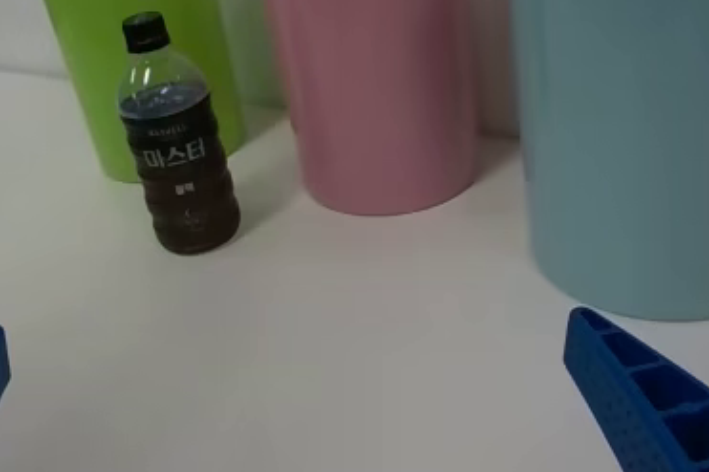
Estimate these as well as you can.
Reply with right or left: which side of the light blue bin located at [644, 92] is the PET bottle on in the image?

Left.

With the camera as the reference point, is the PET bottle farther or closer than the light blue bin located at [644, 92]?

Farther.

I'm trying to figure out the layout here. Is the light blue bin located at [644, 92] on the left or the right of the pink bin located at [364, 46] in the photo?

Right.

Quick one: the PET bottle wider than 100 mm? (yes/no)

No.

